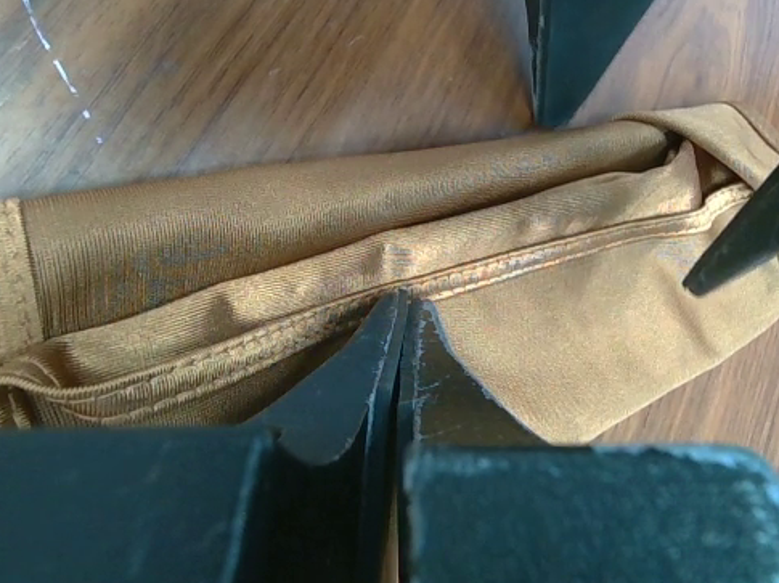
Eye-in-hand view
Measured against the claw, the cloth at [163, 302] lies left.
